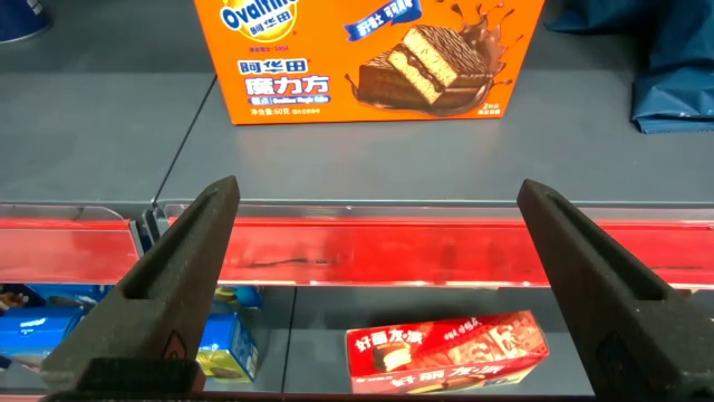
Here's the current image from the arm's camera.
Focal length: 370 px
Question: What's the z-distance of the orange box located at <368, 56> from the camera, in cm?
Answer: 22.1 centimeters

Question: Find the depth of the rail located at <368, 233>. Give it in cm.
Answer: 20.1 centimeters

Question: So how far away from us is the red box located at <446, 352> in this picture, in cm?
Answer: 46.1 centimeters

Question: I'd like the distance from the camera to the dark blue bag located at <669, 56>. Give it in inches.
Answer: 9.9 inches

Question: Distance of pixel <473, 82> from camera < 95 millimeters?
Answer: no

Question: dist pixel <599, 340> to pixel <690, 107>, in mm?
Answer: 241 millimeters

